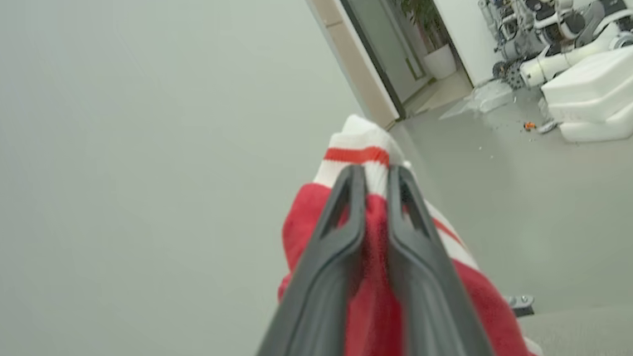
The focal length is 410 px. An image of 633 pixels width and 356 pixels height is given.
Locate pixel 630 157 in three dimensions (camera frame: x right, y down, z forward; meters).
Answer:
(1.226, -0.078, 1.440)

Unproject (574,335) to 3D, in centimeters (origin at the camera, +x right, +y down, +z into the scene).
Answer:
(32.3, 19.9, 47.8)

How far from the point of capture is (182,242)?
61.0 cm

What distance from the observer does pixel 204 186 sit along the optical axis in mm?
657

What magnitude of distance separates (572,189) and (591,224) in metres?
0.27

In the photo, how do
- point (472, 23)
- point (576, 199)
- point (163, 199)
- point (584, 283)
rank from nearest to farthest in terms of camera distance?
point (163, 199)
point (584, 283)
point (576, 199)
point (472, 23)

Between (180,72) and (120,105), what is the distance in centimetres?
11.7

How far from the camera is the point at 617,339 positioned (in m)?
0.44

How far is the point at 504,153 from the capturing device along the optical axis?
2116 millimetres

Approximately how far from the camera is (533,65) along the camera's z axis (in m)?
2.45

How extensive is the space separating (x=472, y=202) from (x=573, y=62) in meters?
1.17

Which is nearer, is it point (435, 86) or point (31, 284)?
point (31, 284)

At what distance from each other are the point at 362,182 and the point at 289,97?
76.2 centimetres

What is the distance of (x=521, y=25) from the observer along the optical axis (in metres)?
2.76

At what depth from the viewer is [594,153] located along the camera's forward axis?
5.280 ft

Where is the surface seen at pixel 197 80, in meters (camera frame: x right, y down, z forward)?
(-0.196, -0.165, 0.695)

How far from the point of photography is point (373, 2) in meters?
4.35

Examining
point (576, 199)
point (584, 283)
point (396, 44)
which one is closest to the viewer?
point (584, 283)

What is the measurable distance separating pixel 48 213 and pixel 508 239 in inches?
55.58

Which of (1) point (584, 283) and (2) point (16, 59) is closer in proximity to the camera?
(2) point (16, 59)

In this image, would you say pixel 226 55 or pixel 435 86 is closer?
pixel 226 55

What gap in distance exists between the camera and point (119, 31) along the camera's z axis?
62.0 centimetres

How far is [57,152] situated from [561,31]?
2597mm
